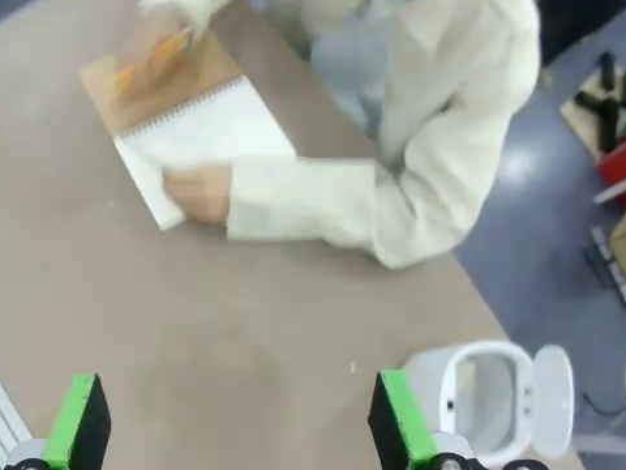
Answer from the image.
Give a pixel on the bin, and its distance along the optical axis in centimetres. <489, 398>, 56 centimeters
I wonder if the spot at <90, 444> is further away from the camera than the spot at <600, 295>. nope
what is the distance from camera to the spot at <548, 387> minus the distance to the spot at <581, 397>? -117 centimeters
